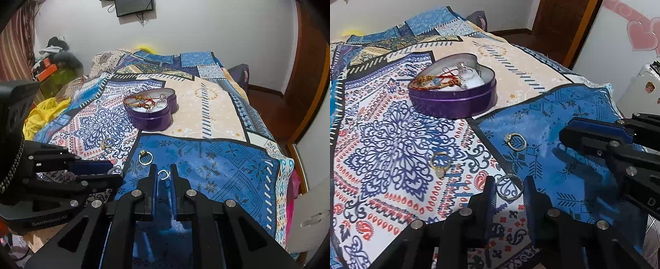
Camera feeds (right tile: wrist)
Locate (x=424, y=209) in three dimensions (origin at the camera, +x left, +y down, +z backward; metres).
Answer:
(0.054, 0.055, -0.104)

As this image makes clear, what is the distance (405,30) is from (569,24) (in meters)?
1.658

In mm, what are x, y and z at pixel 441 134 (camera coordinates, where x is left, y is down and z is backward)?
(54, 0, -159)

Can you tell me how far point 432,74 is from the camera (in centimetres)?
19.2

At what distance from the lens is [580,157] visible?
0.147 metres

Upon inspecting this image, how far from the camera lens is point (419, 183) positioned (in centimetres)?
11.9

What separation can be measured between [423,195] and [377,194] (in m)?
0.043

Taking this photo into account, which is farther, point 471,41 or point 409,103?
point 471,41

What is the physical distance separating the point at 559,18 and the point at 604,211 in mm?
2029

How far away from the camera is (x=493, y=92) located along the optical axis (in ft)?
0.572

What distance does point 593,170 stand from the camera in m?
0.137

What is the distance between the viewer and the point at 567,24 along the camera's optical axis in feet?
4.523

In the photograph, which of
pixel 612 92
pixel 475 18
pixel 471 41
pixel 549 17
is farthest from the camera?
pixel 549 17

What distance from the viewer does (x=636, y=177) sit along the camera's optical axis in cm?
5.9

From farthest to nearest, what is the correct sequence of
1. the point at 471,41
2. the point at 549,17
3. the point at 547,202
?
1. the point at 549,17
2. the point at 471,41
3. the point at 547,202

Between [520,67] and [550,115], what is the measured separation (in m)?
0.117

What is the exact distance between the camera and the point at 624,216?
0.107 m

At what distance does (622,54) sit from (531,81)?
1.014m

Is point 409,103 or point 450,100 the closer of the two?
point 450,100

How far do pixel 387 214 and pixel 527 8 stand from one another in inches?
90.48

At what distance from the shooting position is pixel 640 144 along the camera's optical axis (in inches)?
3.84

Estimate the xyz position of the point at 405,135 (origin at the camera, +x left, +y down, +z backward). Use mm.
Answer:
(93, 0, -152)

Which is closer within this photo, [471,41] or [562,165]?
[562,165]
